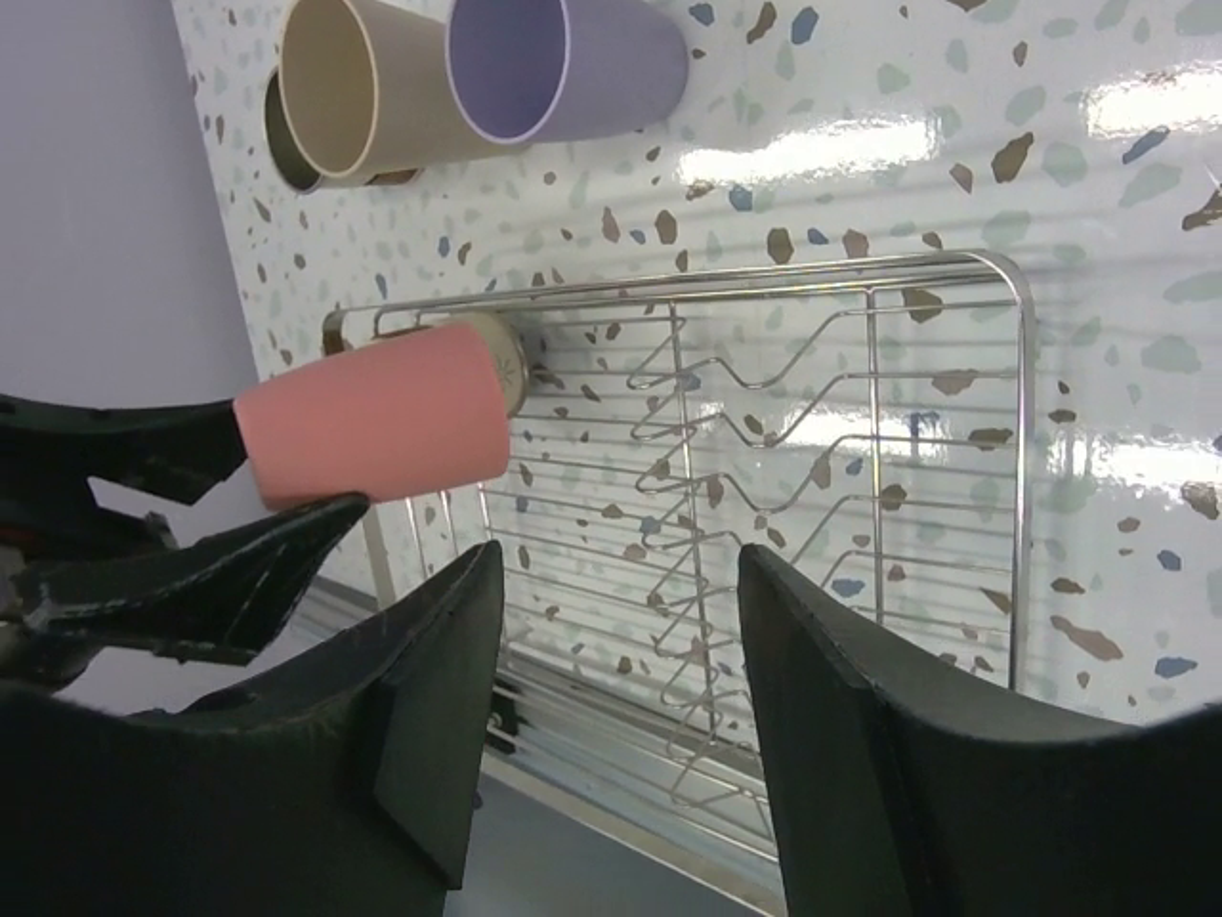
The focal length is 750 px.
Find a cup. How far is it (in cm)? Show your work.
Location: (541, 67)
Opposite edges: (449, 71), (686, 71)
Size in the image = 686 - 449 = 237 px
Real size ≈ 11.8 cm
Depth = focal length × real size / size in the image = 750 × 11.8 / 237 = 37.3 cm
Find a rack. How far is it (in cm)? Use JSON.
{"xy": [829, 411], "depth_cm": 39.1}
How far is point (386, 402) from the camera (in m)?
0.317
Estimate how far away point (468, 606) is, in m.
0.115
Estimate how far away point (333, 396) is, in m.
0.312
